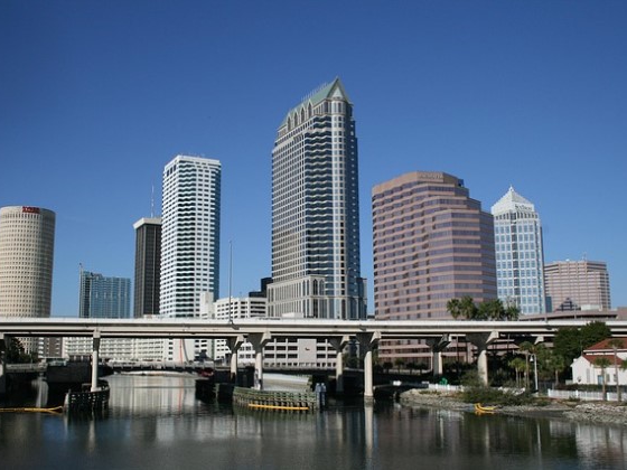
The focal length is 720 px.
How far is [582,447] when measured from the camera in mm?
75642

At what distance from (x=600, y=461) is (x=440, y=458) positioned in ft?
47.5

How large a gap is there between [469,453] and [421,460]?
259 inches

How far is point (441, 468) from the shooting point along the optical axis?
64721 millimetres

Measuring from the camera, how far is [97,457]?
71386 mm

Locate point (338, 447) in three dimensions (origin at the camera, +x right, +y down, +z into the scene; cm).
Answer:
(272, 2302, 7835)

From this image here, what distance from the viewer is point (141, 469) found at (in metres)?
64.7

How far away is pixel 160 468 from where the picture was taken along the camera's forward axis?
214 ft

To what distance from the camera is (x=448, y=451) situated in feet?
243

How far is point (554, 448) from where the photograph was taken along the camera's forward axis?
75538 mm

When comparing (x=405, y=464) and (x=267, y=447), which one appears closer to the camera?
(x=405, y=464)

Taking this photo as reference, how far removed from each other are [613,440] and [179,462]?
4692cm

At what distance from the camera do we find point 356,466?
66.2m

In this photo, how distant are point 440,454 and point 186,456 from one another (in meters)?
25.5

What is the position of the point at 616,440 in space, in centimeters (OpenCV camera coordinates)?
(3318, 2254, 7965)

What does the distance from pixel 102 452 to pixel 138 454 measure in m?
4.09

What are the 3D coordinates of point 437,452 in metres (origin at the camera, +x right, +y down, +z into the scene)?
(12.55, 22.14, 73.55)

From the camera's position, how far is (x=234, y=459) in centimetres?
7014

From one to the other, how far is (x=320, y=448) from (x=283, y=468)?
12901mm
